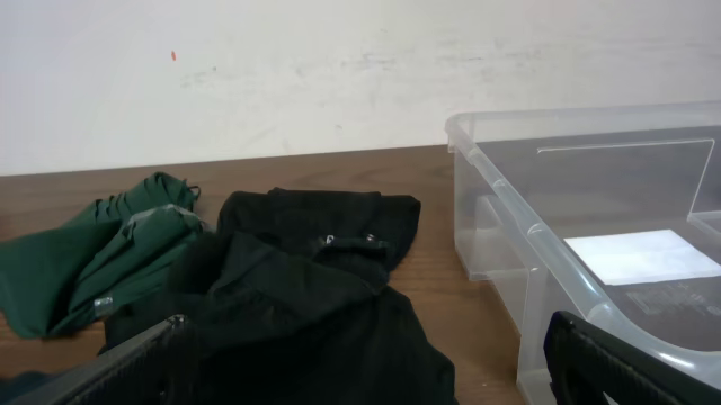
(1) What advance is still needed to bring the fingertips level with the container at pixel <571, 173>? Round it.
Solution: Approx. 0.28 metres.
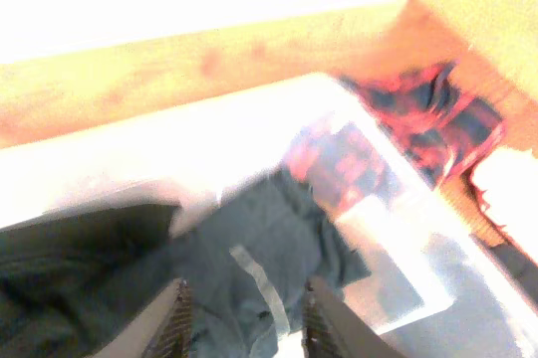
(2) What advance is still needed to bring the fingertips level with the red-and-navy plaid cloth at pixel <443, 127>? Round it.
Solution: Approx. 0.33 metres.
